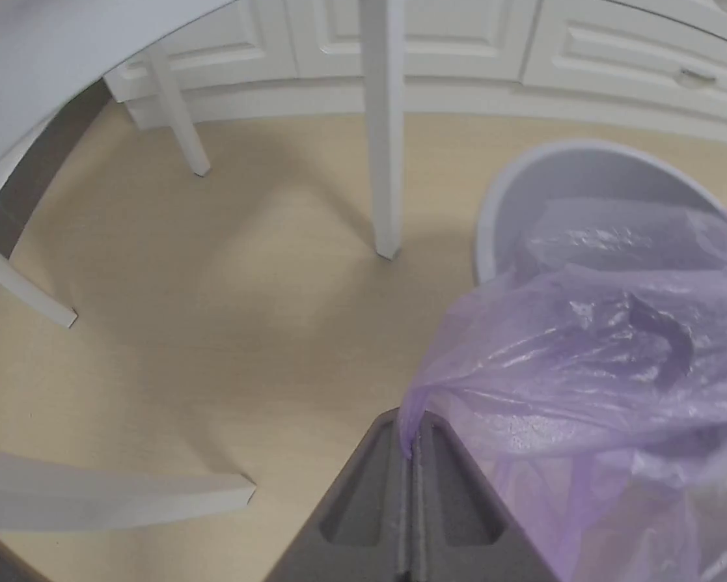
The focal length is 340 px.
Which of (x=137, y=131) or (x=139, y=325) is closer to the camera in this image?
(x=139, y=325)

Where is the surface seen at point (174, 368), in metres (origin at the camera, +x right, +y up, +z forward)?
(-0.235, -0.100, 0.396)

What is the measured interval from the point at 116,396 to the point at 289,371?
237 millimetres

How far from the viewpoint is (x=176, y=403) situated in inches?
14.83

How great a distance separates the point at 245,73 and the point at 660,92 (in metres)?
0.822

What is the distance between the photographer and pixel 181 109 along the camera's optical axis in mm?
437

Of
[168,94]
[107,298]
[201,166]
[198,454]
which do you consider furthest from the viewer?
[201,166]

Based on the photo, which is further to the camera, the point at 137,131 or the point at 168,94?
the point at 137,131

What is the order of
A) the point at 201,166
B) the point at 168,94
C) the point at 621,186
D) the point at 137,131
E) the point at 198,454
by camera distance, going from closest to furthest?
the point at 621,186, the point at 198,454, the point at 168,94, the point at 201,166, the point at 137,131

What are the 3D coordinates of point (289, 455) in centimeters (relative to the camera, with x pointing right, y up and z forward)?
(-8.1, -17.5, 34.7)

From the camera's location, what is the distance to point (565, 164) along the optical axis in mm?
207

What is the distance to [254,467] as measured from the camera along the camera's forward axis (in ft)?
1.123

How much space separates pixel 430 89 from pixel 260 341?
50.6cm

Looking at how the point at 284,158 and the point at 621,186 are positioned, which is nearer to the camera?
the point at 621,186

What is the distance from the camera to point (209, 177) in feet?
1.789

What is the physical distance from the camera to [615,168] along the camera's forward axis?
20.6cm

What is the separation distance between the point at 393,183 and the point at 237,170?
13.59 inches

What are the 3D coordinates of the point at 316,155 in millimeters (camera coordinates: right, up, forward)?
(-84, 229, 549)

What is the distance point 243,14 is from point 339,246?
40.5 cm

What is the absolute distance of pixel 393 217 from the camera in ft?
1.222

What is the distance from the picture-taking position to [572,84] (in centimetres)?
47.7

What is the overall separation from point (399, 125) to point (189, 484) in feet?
1.112

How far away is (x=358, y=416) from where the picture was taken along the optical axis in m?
0.360
